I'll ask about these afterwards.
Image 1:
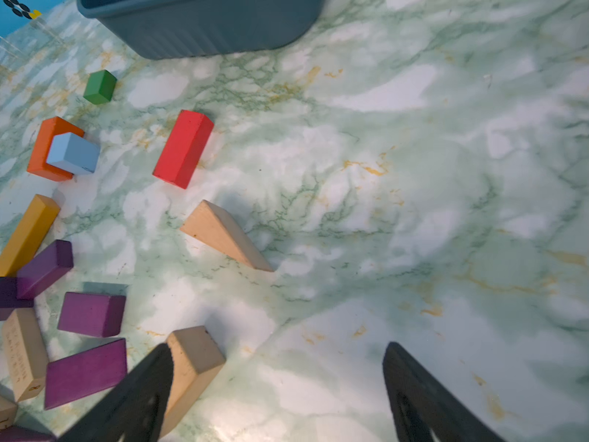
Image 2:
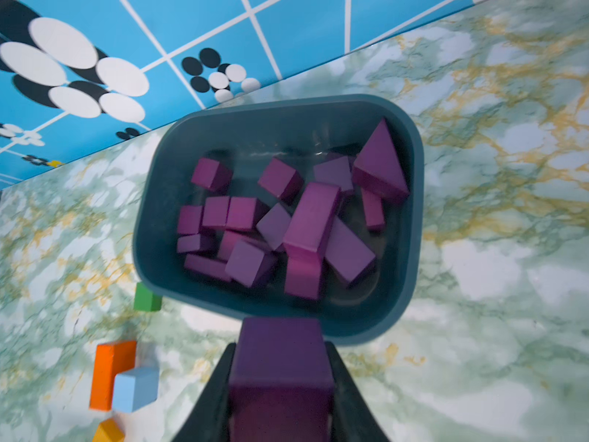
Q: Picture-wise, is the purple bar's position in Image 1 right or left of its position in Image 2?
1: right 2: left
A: 2
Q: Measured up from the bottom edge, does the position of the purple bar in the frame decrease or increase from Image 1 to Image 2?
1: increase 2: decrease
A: 1
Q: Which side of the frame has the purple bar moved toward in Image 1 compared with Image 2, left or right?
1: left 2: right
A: 1
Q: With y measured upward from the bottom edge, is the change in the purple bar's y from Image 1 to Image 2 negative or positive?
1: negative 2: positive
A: 2
